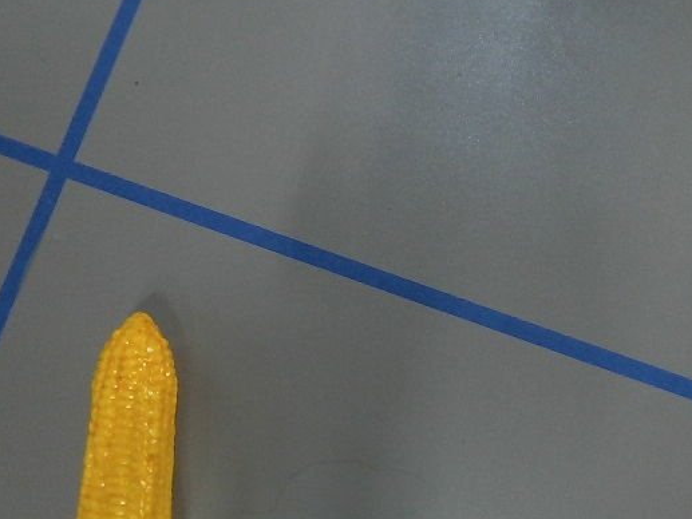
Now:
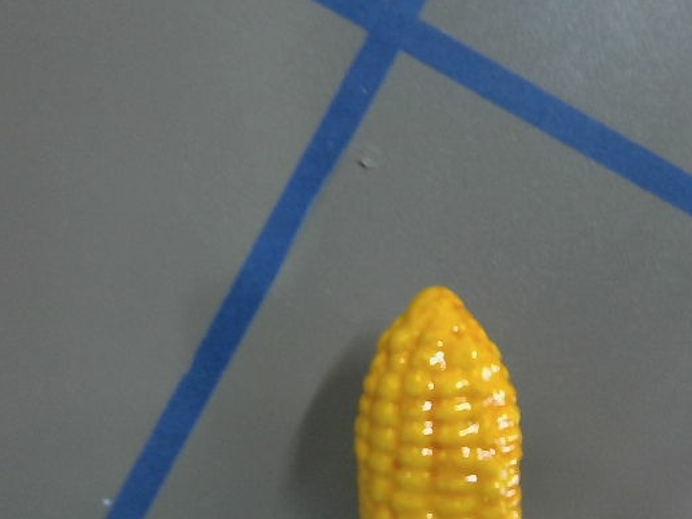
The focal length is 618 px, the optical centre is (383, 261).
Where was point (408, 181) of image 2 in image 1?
[79, 245]
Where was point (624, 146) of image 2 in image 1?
[191, 209]
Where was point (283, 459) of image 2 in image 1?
[27, 409]
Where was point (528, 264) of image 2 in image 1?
[148, 279]
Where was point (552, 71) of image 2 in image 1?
[147, 176]
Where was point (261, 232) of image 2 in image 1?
[4, 284]
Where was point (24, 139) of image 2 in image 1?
out of view
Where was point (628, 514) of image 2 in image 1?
[224, 412]
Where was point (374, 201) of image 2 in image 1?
[62, 258]
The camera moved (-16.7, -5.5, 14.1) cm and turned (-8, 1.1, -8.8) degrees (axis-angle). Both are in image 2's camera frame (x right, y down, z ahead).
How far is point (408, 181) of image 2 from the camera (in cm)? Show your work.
Match in image 1: (79, 245)
Lens distortion: small
With the camera's turn undone = (79, 245) rotated by (8, -1.1, 8.8) degrees = (71, 109)
Disparity in x = 71 − 408 = -337 px
Pixels from centre = 71 − 383 = -312 px
Depth = (focal length × move right − pixels from centre × move ahead) / disparity = (618 × (-16.7) − (-312) × 14.1) / (-337) = (-10320.6 − (-4399.2)) / (-337) = -5921.4 / (-337) = 17.6 cm
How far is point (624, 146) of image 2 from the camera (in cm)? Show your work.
Match in image 1: (191, 209)
Lens distortion: small
With the camera's turn undone = (191, 209) rotated by (8, -1.1, 8.8) degrees = (190, 89)
Disparity in x = 190 − 624 = -434 px
Pixels from centre = 190 − 383 = -193 px
Depth = (focal length × move right − pixels from centre × move ahead) / disparity = (618 × (-16.7) − (-193) × 14.1) / (-434) = (-10320.6 − (-2721.3)) / (-434) = -7599.3 / (-434) = 17.5 cm
